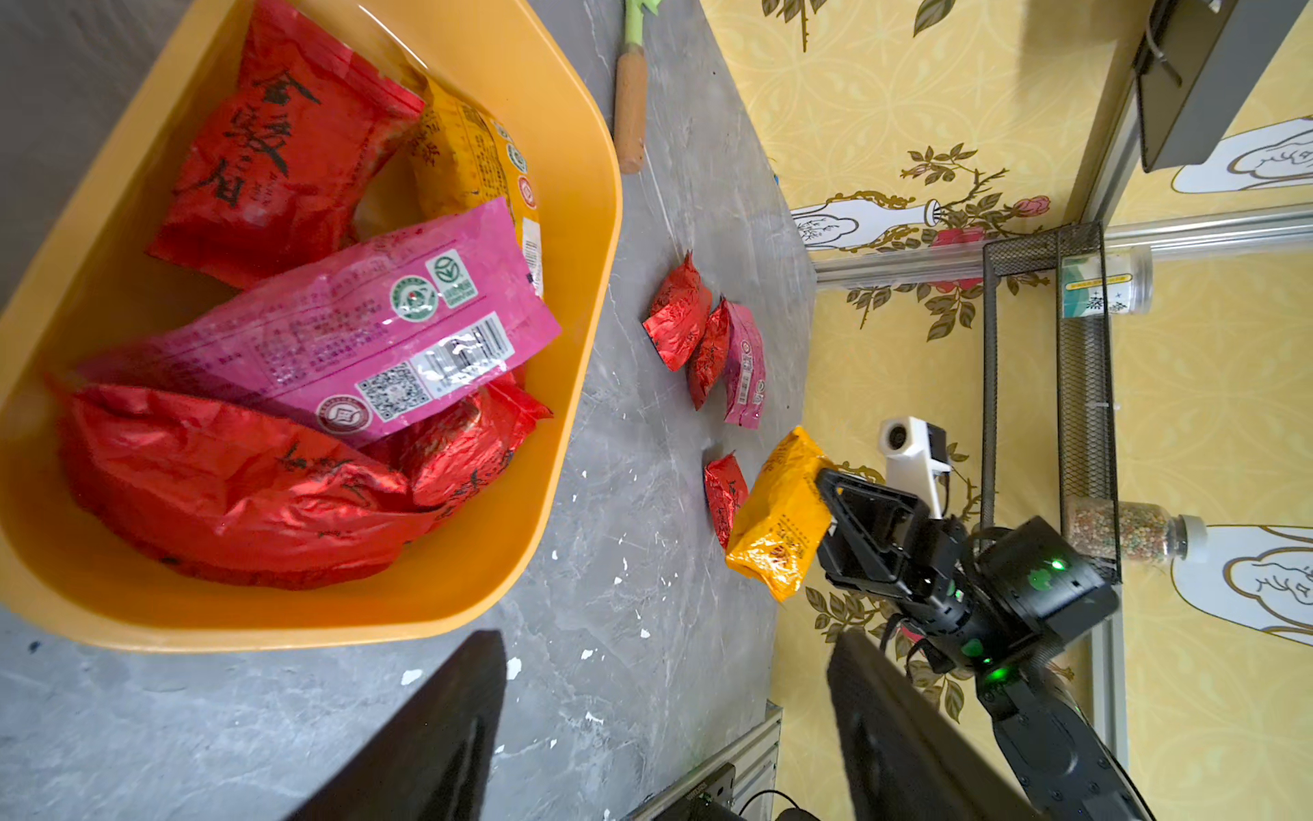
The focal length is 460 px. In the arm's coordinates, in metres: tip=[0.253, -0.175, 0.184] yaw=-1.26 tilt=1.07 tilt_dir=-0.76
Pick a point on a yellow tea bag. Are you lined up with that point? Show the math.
Yellow tea bag: pixel (781, 523)
Spot straight below the gripper: (368, 548)
Gap right in the image ≈ 0.227 m
Gap up in the image ≈ -0.037 m (measured in the arm's xy plane; from this camera angle, the point appears above the landing spot)
Image right, in the arm's axes = (cos(yaw), sin(yaw)) = (cos(-1.26), sin(-1.26)) = (0.306, -0.952)
Image up, in the arm's axes = (-sin(yaw), cos(yaw)) = (0.952, 0.306)
Move = gap right × image right + gap up × image up = 0.227 × (0.306, -0.952) + (-0.037) × (0.952, 0.306) = (0.034, -0.227) m
Target = tip + move = (0.253, -0.175) + (0.034, -0.227) = (0.287, -0.402) m
Distance to move = √(0.034² + (-0.227)²) = 0.230 m
Lined up (within 0.02 m)? 0.230 ≥ 0.02, so no
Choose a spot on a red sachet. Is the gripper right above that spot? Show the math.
Red sachet: pixel (294, 144)
Spot straight below the gripper: (368, 548)
Gap right in the image ≈ -0.012 m
Gap up in the image ≈ 0.128 m
Image right, in the arm's axes = (cos(yaw), sin(yaw)) = (cos(-1.26), sin(-1.26)) = (0.306, -0.952)
Image up, in the arm's axes = (-sin(yaw), cos(yaw)) = (0.952, 0.306)
Move = gap right × image right + gap up × image up = -0.012 × (0.306, -0.952) + 0.128 × (0.952, 0.306) = (0.118, 0.051) m
Target = tip + move = (0.253, -0.175) + (0.118, 0.051) = (0.371, -0.124) m
Distance to move = √(0.118² + 0.051²) = 0.129 m
Lined up (within 0.02 m)? 0.129 ≥ 0.02, so no
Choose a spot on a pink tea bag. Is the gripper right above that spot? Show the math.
Pink tea bag: pixel (745, 369)
Spot straight below the gripper: (368, 548)
Gap right in the image ≈ 0.391 m
Gap up in the image ≈ 0.064 m
Image right, in the arm's axes = (cos(yaw), sin(yaw)) = (cos(-1.26), sin(-1.26)) = (0.306, -0.952)
Image up, in the arm's axes = (-sin(yaw), cos(yaw)) = (0.952, 0.306)
Move = gap right × image right + gap up × image up = 0.391 × (0.306, -0.952) + 0.064 × (0.952, 0.306) = (0.181, -0.353) m
Target = tip + move = (0.253, -0.175) + (0.181, -0.353) = (0.434, -0.528) m
Distance to move = √(0.181² + (-0.353)²) = 0.397 m
Lined up (within 0.02 m)? 0.397 ≥ 0.02, so no
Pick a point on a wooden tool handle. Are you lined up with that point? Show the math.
Wooden tool handle: pixel (631, 70)
Spot straight below the gripper: (368, 548)
Gap right in the image ≈ 0.210 m
Gap up in the image ≈ 0.272 m
Image right, in the arm's axes = (cos(yaw), sin(yaw)) = (cos(-1.26), sin(-1.26)) = (0.306, -0.952)
Image up, in the arm's axes = (-sin(yaw), cos(yaw)) = (0.952, 0.306)
Move = gap right × image right + gap up × image up = 0.210 × (0.306, -0.952) + 0.272 × (0.952, 0.306) = (0.323, -0.117) m
Target = tip + move = (0.253, -0.175) + (0.323, -0.117) = (0.576, -0.292) m
Distance to move = √(0.323² + (-0.117)²) = 0.344 m
Lined up (within 0.02 m)? 0.344 ≥ 0.02, so no
